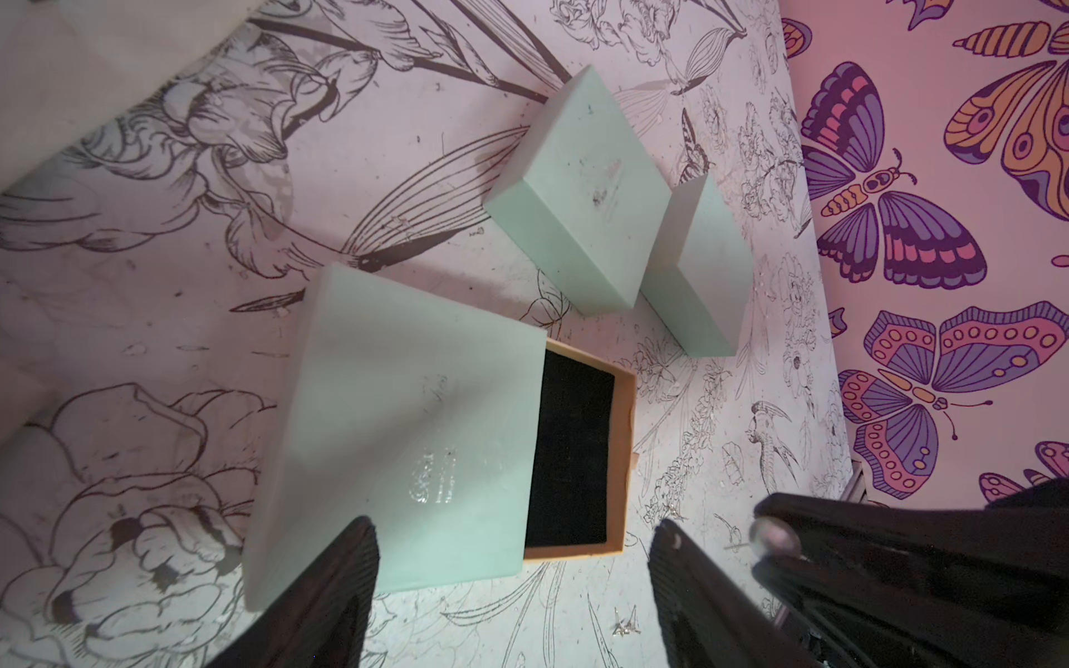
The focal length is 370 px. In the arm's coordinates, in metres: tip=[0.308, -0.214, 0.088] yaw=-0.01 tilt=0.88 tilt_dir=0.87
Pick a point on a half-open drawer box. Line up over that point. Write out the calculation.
Half-open drawer box: at (404, 440)
Going straight down, the gripper lands at: (439, 503)
Offset right in the picture: about -0.014 m
Offset up in the picture: about 0.021 m
Picture right, in the arm's axes = (cos(yaw), sin(yaw)) = (cos(-0.01), sin(-0.01)) = (1.000, -0.010)
Picture up, in the arm's axes = (-sin(yaw), cos(yaw)) = (0.010, 1.000)
Move = offset right * picture right + offset up * picture up = -0.014 * (1.000, -0.010) + 0.021 * (0.010, 1.000) = (-0.014, 0.021) m
Goal = tip + move = (0.308, -0.214) + (-0.014, 0.021) = (0.294, -0.193) m
Distance to move = sqrt((-0.014)^2 + 0.021^2) = 0.025 m
Lined up before moving (within 0.02 m)? 0.025 >= 0.02, so no
